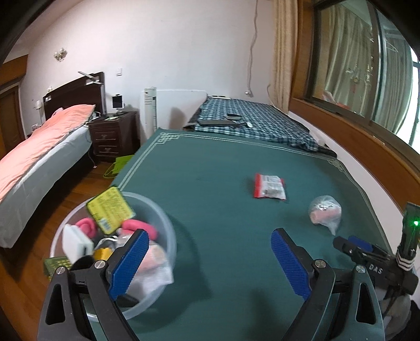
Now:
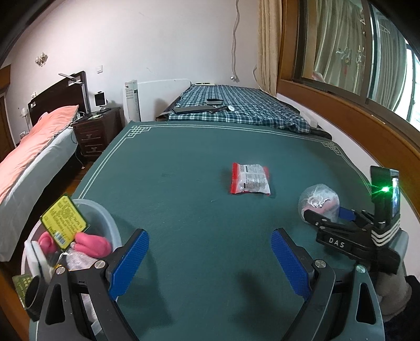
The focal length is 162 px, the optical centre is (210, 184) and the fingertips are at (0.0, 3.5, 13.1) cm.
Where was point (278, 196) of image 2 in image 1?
[291, 201]
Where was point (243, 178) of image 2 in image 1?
[265, 186]
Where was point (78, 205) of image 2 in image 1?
[124, 196]
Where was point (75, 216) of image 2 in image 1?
[123, 205]
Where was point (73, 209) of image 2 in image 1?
[121, 199]
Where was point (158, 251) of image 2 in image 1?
[197, 239]
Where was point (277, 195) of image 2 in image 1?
[290, 201]
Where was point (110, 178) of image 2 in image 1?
[147, 177]
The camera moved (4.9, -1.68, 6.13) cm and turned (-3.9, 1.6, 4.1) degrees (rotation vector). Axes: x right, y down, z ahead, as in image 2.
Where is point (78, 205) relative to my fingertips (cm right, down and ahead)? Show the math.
Same point in image 1: (124, 196)
Lens distortion: too large to triangulate
Depth ≈ 19.7 cm
Right of the camera ≈ -21.5 cm
Down from the camera ≈ 3.3 cm
From the fingertips = (right, down, depth) - fingertips = (-21.5, 3.3, 19.7) - (0.0, 3.5, 13.1) = (-21.5, -0.2, 6.6) cm
Would closing now pinch that exact spot? no
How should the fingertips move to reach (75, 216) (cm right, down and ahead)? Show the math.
Same point in image 1: (123, 205)
Lens distortion: too large to triangulate
Depth ≈ 17.0 cm
Right of the camera ≈ -19.5 cm
Down from the camera ≈ 4.5 cm
From the fingertips = (right, down, depth) - fingertips = (-19.5, 4.5, 17.0) - (0.0, 3.5, 13.1) = (-19.5, 1.0, 3.9) cm
Would closing now pinch that exact spot? no
